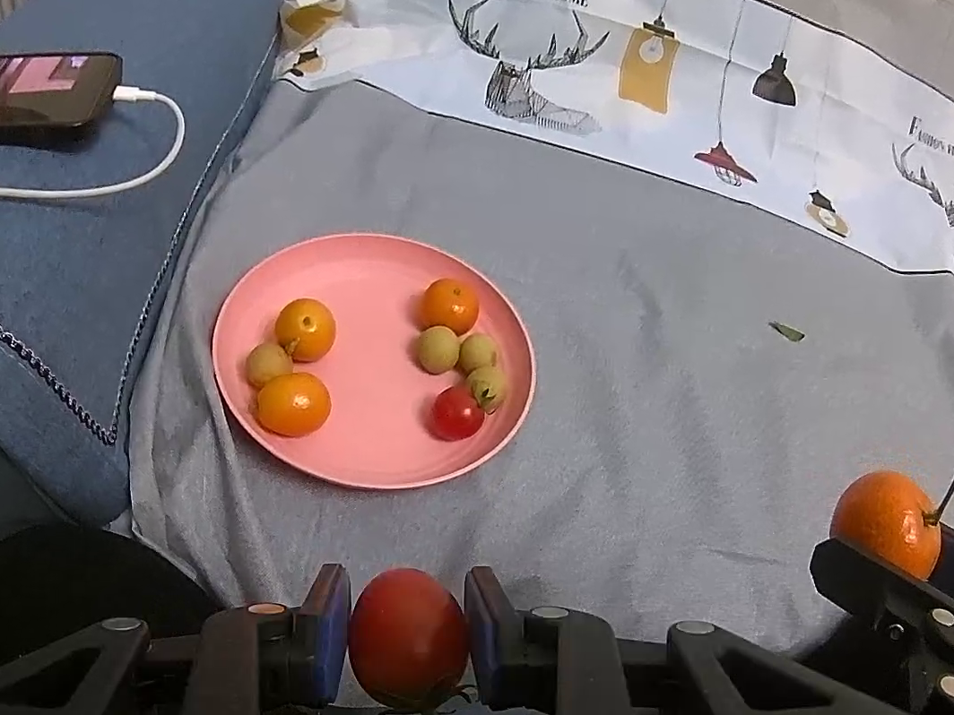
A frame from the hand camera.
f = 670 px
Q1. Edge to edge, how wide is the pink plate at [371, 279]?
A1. Roughly 20.1 centimeters.

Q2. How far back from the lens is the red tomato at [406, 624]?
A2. Looks like 12.3 centimeters.

